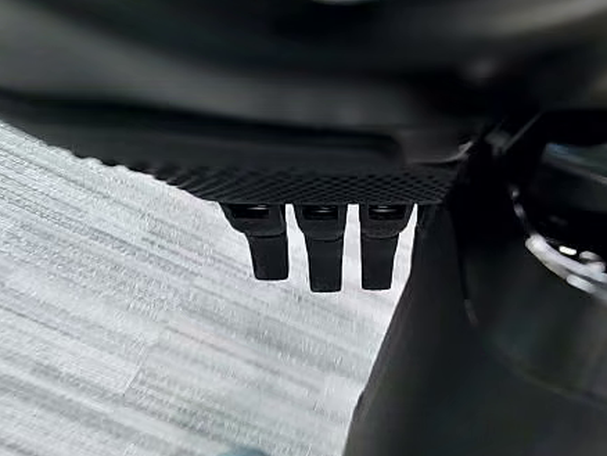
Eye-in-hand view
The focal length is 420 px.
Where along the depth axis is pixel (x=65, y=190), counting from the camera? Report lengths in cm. ~66.4 centimeters
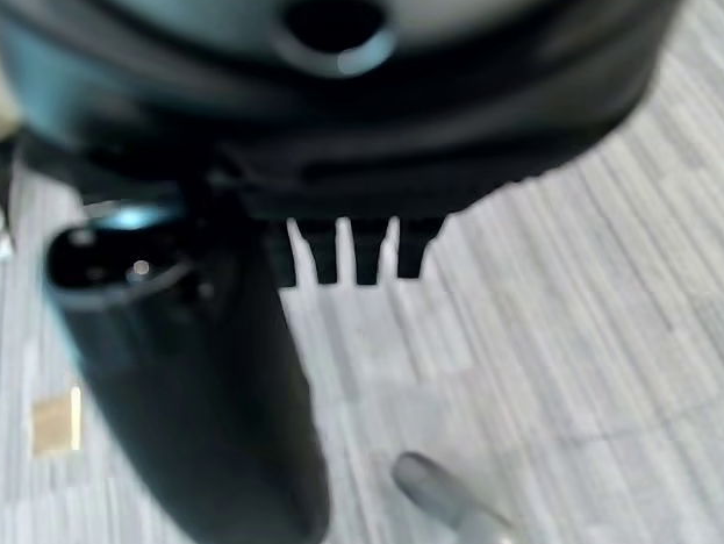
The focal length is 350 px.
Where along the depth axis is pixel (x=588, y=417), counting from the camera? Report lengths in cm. ~55.1 centimeters
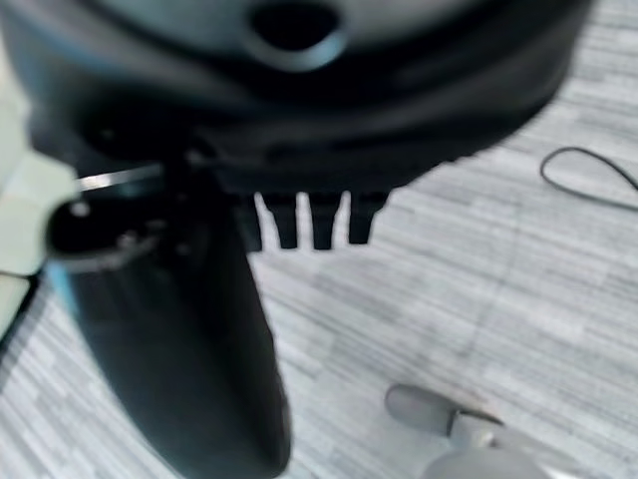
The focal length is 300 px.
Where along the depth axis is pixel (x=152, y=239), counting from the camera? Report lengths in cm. ~6.3 centimeters
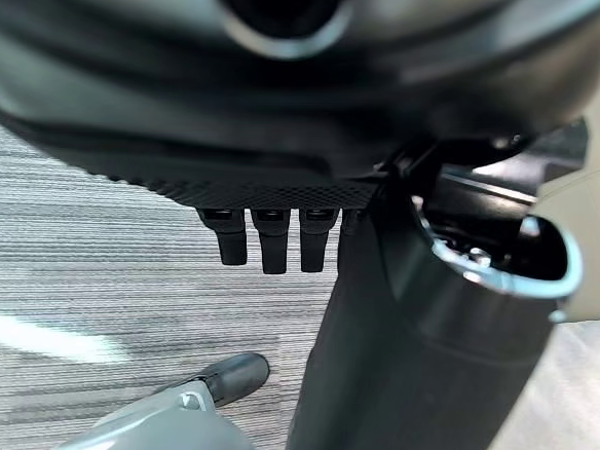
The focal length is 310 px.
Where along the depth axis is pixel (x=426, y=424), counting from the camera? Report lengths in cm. ~6.6 centimeters
